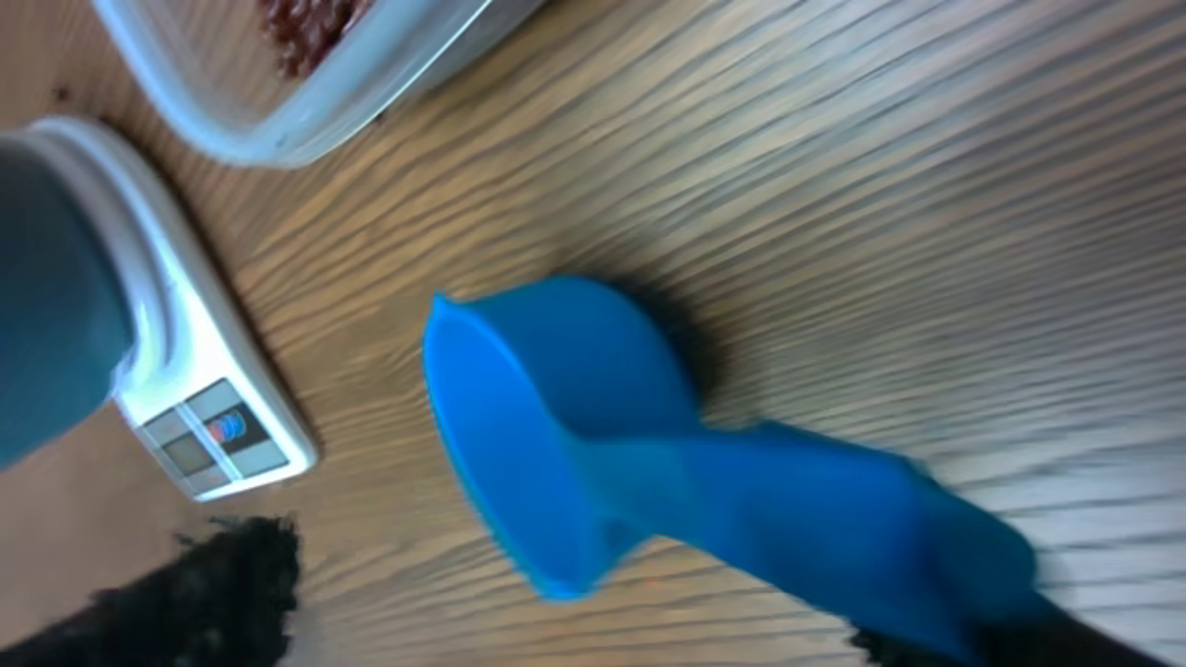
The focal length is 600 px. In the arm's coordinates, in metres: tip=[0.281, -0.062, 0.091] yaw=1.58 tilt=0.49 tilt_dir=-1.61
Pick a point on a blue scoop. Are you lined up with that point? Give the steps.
Blue scoop: pixel (532, 334)
Going straight down, the gripper lands at: (752, 330)
Error right in the picture ≈ -0.044 m
Error up in the picture ≈ 0.008 m
Picture right, in the arm's axes = (cos(yaw), sin(yaw)) = (cos(1.58), sin(1.58)) = (-0.009, 1.000)
Picture up, in the arm's axes = (-sin(yaw), cos(yaw)) = (-1.000, -0.009)
Move = error right × picture right + error up × picture up = -0.044 × (-0.009, 1.000) + 0.008 × (-1.000, -0.009) = (-0.008, -0.044) m
Target = tip + move = (0.281, -0.062) + (-0.008, -0.044) = (0.273, -0.106) m
Length of the move = √((-0.008)² + (-0.044)²) = 0.045 m
Lined up (within 0.02 m)? 0.045 ≥ 0.02, so no
